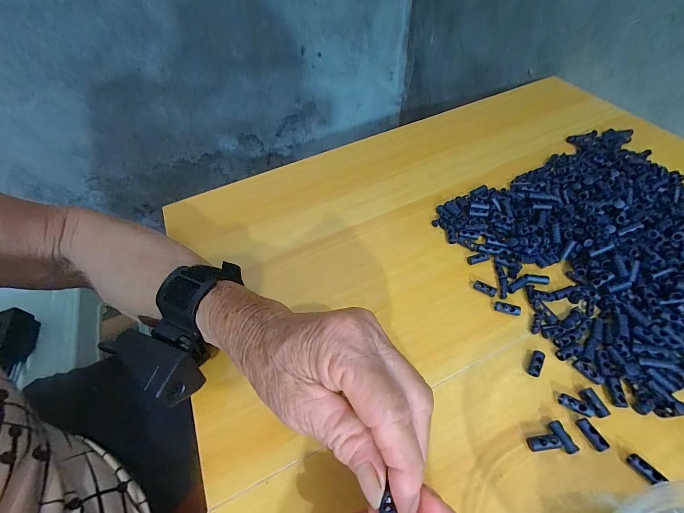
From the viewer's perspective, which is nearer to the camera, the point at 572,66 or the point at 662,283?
the point at 662,283

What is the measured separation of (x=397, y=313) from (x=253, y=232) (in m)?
0.173

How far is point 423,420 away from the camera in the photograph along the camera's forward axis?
14.1cm

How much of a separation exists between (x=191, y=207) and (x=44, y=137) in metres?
0.555

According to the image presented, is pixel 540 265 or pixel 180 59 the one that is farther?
pixel 180 59

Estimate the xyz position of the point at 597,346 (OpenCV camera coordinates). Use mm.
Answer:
(190, 67, 221)

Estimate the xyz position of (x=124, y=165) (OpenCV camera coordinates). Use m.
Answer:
(-0.532, -0.223, 0.726)

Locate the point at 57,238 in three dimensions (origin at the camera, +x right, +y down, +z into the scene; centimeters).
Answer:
(-23.4, -1.5, 24.5)

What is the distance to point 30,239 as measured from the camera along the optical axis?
0.226m

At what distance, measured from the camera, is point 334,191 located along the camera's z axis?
0.346 m

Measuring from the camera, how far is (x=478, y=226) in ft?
0.948

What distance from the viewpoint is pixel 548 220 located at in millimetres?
278

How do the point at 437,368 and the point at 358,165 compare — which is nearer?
the point at 437,368

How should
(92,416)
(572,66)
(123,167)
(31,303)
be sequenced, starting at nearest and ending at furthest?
(92,416) → (572,66) → (31,303) → (123,167)

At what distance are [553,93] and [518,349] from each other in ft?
1.348

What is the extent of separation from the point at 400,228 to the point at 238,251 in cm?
16.7

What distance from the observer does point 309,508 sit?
7.17 inches

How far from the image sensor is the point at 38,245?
231mm

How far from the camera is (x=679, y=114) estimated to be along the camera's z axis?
0.362 meters

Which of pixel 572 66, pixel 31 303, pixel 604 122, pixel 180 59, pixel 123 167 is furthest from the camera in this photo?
pixel 123 167

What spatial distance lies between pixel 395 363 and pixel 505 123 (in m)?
0.394

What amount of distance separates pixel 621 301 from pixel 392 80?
0.783 m

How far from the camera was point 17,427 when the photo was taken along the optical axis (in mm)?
189
